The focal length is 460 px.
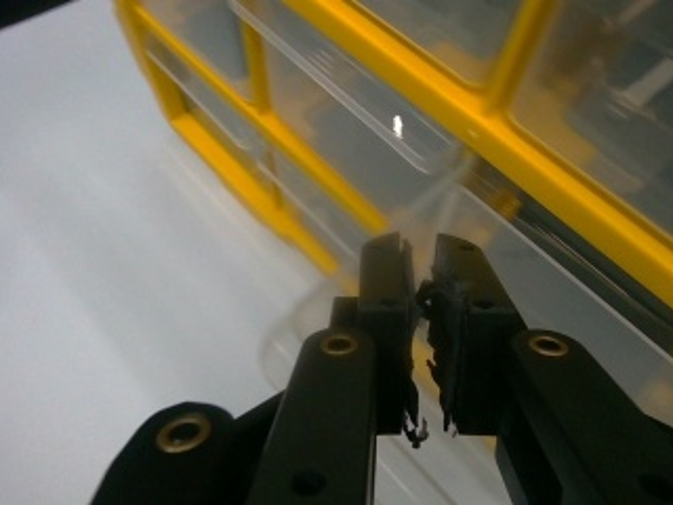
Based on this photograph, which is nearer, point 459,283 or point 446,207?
point 459,283

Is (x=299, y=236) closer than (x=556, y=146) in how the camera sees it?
No

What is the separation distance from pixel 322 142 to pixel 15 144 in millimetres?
308

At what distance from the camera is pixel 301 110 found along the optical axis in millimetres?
220

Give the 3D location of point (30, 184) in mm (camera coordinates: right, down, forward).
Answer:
(-239, -54, 375)

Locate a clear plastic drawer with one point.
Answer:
(568, 318)

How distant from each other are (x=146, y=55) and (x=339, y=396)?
12.78 inches

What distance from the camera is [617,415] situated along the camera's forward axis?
0.183 feet

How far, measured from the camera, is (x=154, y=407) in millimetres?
299

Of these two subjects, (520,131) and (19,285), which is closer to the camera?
(520,131)

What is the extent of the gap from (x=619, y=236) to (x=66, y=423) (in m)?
0.321

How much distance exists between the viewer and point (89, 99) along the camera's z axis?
16.34 inches

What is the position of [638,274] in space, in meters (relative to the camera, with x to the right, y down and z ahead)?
(0.080, 0.006, 0.115)

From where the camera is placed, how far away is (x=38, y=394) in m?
0.303

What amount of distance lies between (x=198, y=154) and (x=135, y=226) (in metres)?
0.074

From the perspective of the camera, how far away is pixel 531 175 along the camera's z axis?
4.93 inches

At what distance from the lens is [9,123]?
40.2 cm

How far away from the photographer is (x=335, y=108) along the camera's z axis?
0.640 feet
